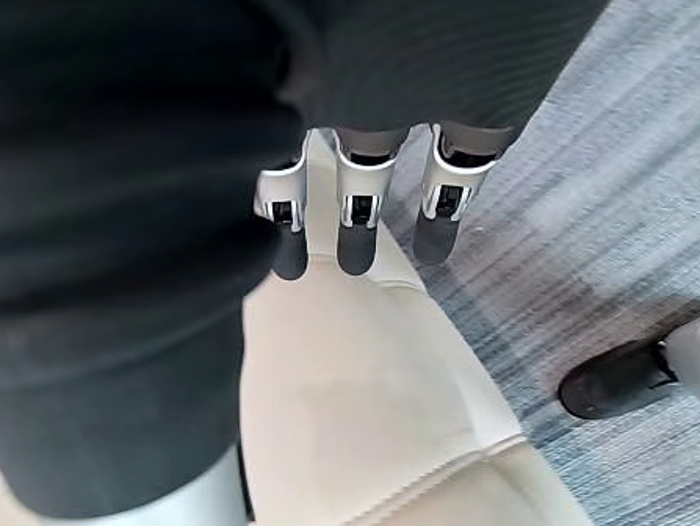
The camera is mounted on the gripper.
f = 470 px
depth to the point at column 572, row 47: 8.5 cm
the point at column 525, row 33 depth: 7.5 cm
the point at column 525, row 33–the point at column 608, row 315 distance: 55.0 cm
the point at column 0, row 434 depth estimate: 5.7 cm
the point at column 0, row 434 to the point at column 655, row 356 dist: 59.1 cm
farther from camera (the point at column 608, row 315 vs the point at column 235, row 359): the point at column 608, row 315
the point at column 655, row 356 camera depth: 51.4 cm
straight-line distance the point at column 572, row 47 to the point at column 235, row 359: 7.5 cm
